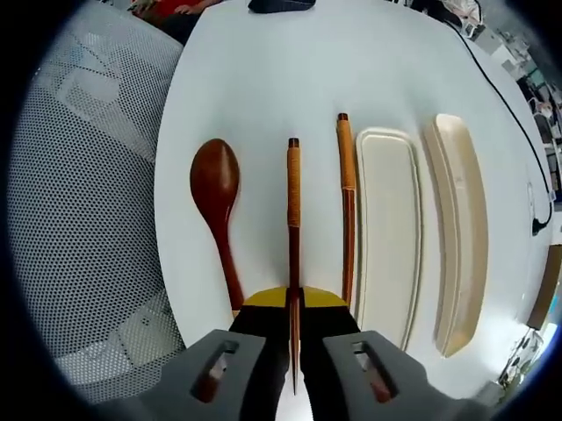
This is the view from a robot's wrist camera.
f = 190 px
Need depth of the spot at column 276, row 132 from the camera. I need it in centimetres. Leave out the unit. 13.5
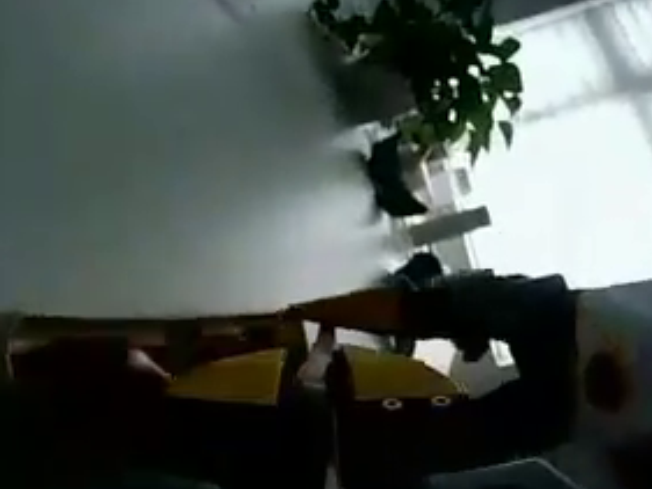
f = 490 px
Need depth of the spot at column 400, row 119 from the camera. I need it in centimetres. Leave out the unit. 93.6
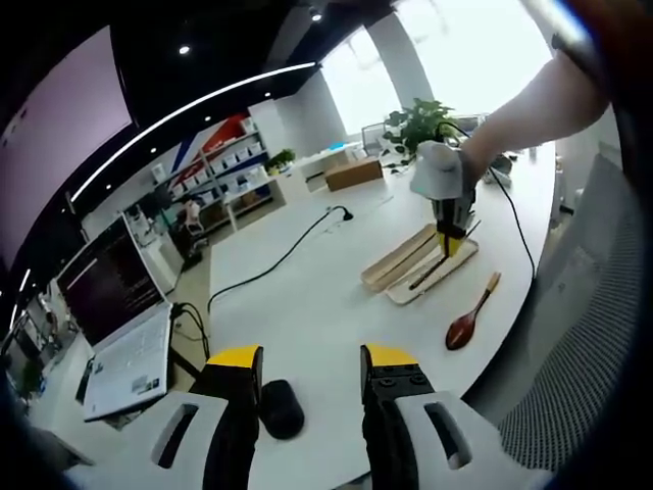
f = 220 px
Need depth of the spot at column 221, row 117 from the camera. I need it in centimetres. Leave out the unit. 419.5
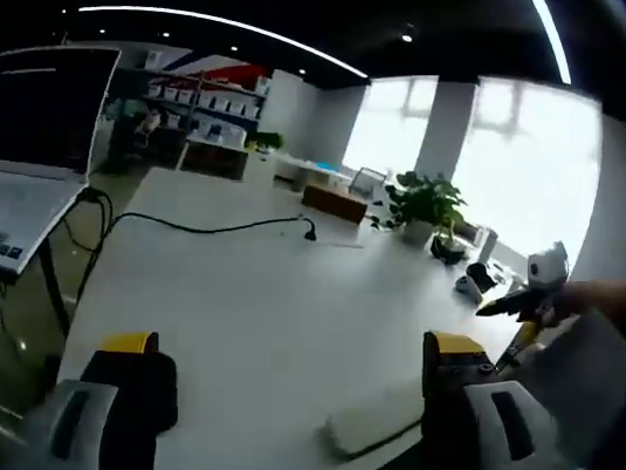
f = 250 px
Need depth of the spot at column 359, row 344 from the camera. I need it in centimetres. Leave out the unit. 38.3
